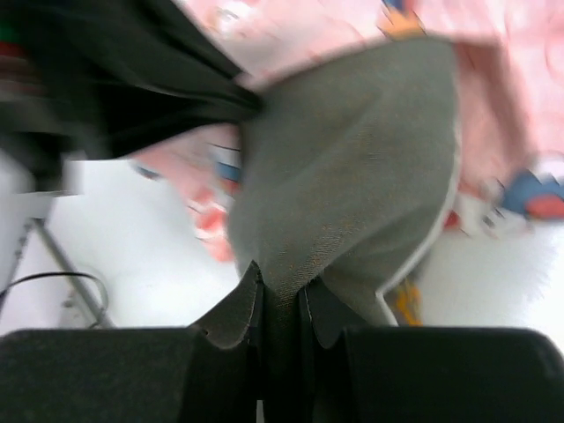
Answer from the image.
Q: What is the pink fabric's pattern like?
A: It has a colourful print with patches of blue, red, white and orange.
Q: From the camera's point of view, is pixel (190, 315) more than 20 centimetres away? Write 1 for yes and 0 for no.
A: 1
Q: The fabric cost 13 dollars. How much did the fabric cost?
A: 13 dollars
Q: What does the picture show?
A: A black gripper holds a piece of dark grey fabric above a white surface with a pink printed cloth on it.
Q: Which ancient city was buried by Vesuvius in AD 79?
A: Pompeii
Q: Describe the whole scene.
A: A black gripper at the bottom of the view holds a fold of dark grey fabric, and another dark device reaches in from the upper left. Behind them, a pink cloth with a colourful print lies on a white surface. A thin dark cable and a metal frame are visible at the left.
